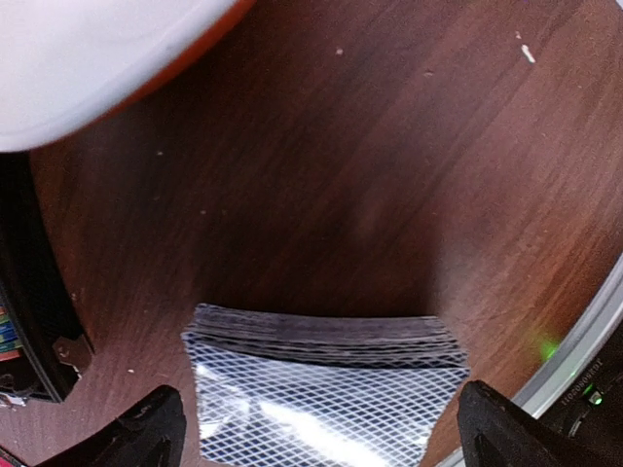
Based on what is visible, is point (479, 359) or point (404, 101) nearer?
point (404, 101)

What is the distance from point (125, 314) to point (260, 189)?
77mm

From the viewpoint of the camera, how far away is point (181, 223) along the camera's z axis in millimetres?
106

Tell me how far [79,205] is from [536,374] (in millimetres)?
218

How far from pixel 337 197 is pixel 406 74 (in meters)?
0.04

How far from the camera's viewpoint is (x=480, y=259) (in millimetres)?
111

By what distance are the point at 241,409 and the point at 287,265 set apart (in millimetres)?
50

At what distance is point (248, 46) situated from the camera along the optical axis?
0.09m

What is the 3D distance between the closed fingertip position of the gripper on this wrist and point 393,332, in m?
0.03

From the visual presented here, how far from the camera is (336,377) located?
0.09m

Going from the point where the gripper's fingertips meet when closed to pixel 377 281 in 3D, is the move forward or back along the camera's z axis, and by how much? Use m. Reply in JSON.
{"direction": "forward", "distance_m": 0.020}

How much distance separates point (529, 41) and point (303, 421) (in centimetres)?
15.2

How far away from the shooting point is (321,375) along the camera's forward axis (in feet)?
0.28

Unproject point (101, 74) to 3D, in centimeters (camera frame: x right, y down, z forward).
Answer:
(-3.5, -2.5, 4.2)

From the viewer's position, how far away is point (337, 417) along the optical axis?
0.300 ft

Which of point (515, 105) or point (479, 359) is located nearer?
point (515, 105)

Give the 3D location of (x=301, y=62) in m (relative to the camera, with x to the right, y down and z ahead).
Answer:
(-0.005, -0.052, 0.093)

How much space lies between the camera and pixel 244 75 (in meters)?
0.09

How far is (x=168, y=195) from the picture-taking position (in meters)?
0.10

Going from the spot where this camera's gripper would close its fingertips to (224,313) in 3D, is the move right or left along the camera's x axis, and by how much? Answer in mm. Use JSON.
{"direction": "left", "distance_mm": 32}

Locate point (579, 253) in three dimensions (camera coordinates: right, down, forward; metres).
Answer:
(0.113, 0.010, 0.111)

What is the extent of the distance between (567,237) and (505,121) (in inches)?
2.23

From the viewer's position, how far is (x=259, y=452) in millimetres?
96

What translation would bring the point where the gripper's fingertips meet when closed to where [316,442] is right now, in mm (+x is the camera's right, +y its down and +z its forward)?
(-1, 15, 2)
